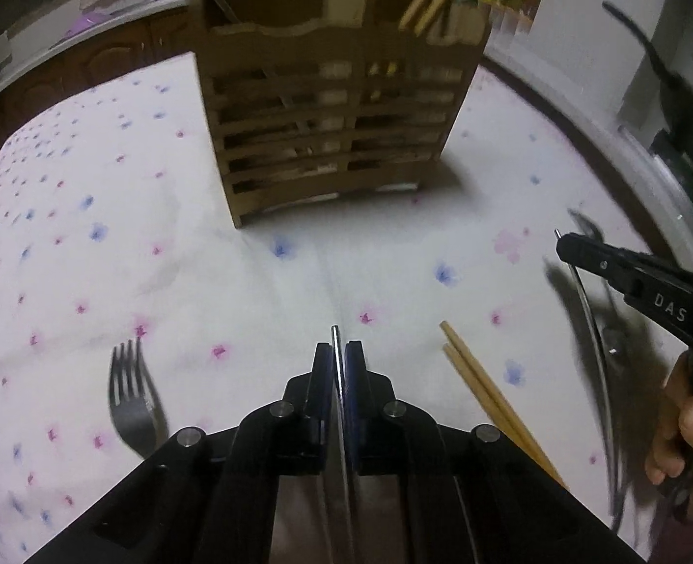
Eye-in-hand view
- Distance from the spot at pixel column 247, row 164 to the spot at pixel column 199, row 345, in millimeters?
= 93
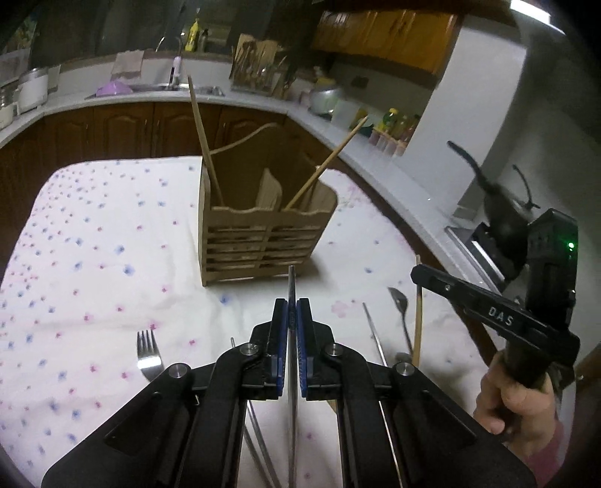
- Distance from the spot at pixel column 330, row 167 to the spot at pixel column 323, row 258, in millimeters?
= 551
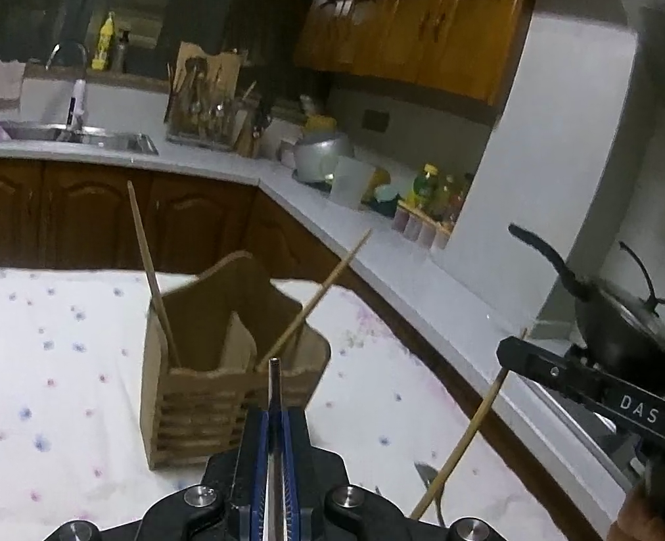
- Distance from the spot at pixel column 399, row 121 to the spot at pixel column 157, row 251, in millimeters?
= 1090
